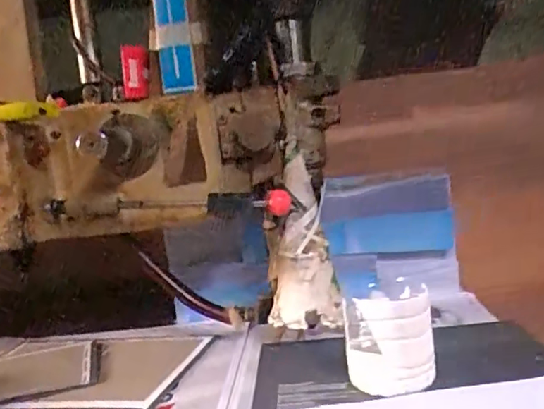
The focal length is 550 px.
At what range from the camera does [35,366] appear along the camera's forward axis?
2.689 ft

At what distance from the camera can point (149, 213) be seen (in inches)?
25.70

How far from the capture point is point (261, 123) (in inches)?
25.78

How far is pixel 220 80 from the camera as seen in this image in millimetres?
770

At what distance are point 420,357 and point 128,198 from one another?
1.180 feet

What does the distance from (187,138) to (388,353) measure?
1.119ft

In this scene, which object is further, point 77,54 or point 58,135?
point 77,54

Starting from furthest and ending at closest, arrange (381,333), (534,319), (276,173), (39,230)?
1. (534,319)
2. (276,173)
3. (39,230)
4. (381,333)

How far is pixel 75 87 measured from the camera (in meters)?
0.72

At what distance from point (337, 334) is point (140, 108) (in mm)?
370

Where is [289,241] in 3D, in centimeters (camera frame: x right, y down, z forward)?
(2.0, 4.3, 63.8)

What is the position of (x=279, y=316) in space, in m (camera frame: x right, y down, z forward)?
(0.009, 0.136, 0.669)

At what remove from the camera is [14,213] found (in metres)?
0.57

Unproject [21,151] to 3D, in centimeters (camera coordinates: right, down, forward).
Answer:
(-26.2, -5.5, 58.1)

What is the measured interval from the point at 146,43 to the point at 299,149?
22.5 cm

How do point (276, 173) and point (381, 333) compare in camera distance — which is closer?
point (381, 333)

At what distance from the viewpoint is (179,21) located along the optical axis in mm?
671

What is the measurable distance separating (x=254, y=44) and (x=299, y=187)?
0.591ft

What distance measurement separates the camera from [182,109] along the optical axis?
0.65 metres

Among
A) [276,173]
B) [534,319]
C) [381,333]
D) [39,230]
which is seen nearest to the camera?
[381,333]

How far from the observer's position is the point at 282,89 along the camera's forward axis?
0.69 m

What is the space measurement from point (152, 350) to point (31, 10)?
1.569 ft

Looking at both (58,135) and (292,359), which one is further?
(292,359)
